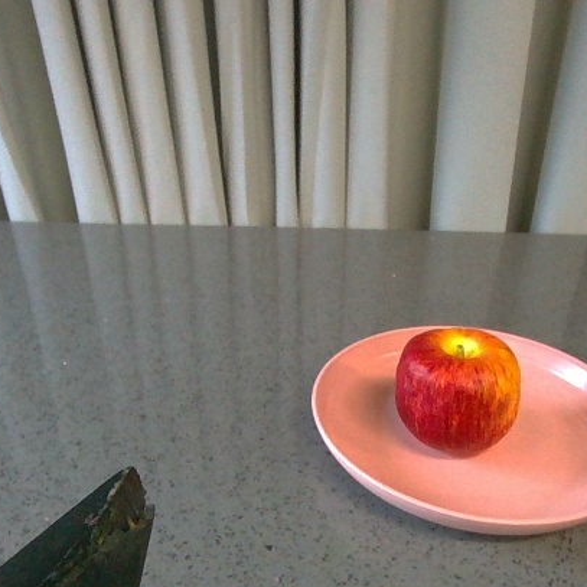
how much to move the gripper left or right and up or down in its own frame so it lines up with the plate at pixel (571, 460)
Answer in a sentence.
It's 135 mm to the right and 149 mm down.
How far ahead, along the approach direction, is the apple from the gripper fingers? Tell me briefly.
173 mm or so.
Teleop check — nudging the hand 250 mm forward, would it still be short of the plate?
No
